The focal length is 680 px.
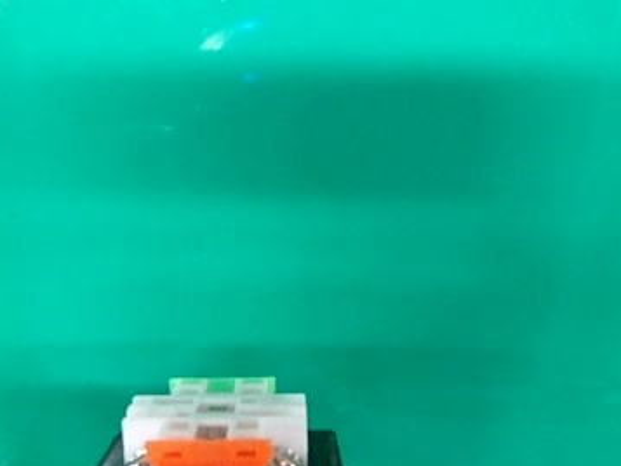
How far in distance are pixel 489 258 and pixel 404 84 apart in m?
0.051

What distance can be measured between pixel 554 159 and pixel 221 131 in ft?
0.267

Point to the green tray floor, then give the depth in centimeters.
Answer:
[402,167], 16.8 centimeters

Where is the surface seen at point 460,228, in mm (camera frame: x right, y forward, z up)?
(38, 174, 1)

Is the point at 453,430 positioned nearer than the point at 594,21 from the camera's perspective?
No

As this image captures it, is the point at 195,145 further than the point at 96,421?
No

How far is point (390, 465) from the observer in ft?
0.644

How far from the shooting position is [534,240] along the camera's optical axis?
17.6cm

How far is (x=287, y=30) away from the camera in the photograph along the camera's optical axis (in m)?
0.156

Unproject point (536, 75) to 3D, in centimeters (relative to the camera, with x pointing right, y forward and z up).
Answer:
(5.3, 16.2, 3.7)

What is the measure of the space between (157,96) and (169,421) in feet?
0.248

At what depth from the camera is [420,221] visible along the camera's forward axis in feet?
0.567

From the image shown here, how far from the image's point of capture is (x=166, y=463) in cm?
12.2

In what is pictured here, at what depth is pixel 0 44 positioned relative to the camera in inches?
6.01

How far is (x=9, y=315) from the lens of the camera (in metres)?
0.175

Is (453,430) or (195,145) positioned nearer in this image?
(195,145)

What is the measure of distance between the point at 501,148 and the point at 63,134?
0.350ft

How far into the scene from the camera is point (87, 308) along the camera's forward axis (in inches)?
6.92
